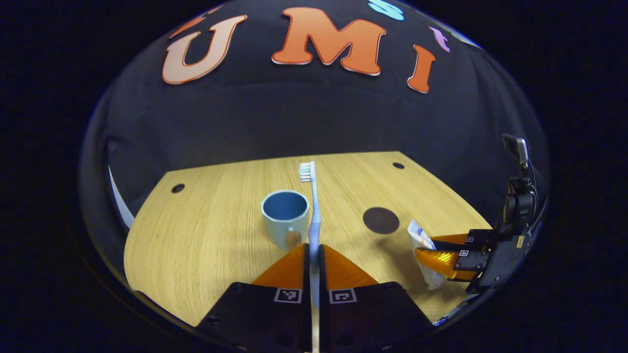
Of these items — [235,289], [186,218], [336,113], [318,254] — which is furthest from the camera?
[336,113]

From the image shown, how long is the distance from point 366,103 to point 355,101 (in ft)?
0.162

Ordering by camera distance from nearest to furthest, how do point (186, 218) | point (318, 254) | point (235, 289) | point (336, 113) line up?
point (235, 289), point (318, 254), point (186, 218), point (336, 113)

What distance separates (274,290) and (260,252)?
0.264m

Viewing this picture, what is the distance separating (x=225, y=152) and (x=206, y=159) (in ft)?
0.288

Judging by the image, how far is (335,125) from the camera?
0.534 m

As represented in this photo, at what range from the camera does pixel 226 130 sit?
1.446ft

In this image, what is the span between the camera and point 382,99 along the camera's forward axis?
1.626 ft

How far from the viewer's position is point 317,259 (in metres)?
0.117

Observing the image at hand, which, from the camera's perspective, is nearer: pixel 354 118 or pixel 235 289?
pixel 235 289

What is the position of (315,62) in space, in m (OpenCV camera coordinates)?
(0.008, -0.426, 0.367)

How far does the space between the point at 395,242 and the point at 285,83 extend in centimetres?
57.8

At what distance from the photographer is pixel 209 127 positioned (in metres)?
0.413

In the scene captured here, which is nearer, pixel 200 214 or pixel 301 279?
pixel 301 279

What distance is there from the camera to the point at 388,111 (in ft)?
1.763

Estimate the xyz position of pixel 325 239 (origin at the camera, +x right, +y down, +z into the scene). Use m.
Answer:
(0.025, 0.145, 0.317)

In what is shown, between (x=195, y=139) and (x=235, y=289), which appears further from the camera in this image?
(x=195, y=139)

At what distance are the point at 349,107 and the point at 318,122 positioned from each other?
0.132 m

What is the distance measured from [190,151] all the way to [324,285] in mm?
610

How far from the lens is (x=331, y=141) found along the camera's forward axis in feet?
1.889

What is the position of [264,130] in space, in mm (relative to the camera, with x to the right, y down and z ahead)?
(-163, -186, 480)

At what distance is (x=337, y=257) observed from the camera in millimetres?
111

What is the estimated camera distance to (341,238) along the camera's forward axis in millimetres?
321
